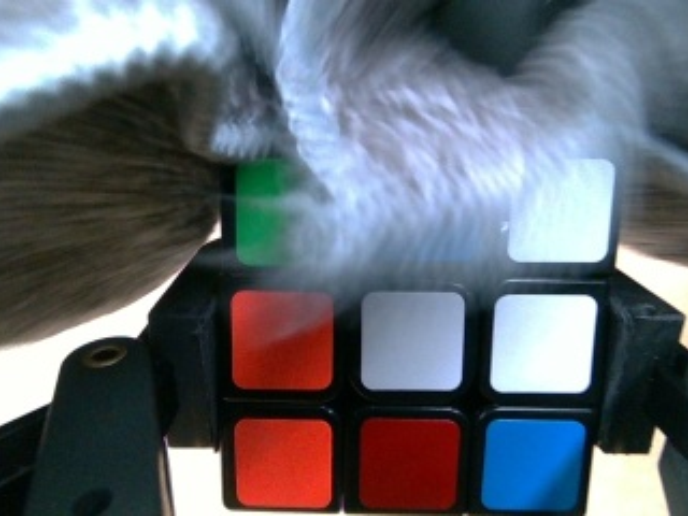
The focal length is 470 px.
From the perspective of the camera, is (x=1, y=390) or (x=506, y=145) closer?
(x=506, y=145)

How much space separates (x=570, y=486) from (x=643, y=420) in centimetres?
1.6

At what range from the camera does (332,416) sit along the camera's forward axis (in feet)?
0.26

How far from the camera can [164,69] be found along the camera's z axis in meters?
0.06

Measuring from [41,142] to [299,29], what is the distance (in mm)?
41

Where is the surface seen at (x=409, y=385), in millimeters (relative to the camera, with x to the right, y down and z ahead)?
(11, 21, 77)

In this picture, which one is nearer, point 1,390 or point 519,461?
point 519,461

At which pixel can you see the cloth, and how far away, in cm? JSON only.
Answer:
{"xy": [370, 130], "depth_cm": 7.1}

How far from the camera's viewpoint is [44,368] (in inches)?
10.26

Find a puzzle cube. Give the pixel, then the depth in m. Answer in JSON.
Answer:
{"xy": [413, 388], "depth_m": 0.077}

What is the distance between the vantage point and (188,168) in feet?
0.26

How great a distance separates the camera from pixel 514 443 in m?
0.08

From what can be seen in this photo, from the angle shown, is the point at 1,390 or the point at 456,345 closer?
the point at 456,345

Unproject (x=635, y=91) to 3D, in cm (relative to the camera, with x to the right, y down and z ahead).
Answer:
(4.4, -2.5, 7.1)

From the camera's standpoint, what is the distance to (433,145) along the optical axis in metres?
0.07

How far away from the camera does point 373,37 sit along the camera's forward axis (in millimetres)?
70

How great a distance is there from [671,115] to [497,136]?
0.094 ft

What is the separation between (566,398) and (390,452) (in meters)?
0.03

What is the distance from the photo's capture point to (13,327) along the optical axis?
0.289ft
